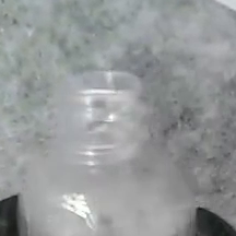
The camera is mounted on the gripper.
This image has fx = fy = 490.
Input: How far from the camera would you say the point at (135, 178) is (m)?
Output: around 0.126 metres
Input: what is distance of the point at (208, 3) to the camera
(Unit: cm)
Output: around 12.4 centimetres
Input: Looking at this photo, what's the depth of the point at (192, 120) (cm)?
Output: around 13.2 centimetres
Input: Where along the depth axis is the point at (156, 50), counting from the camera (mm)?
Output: around 126 millimetres
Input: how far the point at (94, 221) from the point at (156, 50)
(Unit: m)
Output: around 0.046 metres
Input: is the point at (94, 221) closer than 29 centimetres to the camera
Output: yes
